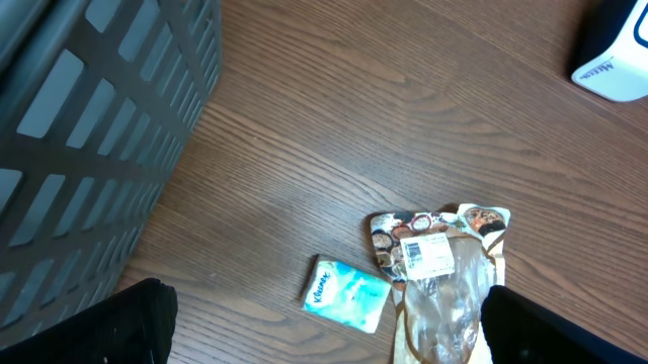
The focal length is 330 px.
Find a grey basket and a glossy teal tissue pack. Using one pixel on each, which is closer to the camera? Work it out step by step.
Grey basket: at (111, 61), depth ~ 12.5 cm
Glossy teal tissue pack: at (345, 293), depth ~ 30.9 cm
Depths: 12.5 < 30.9
Closer to the camera: grey basket
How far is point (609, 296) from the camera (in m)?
0.393
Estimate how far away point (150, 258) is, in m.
0.310
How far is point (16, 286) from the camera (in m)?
0.129
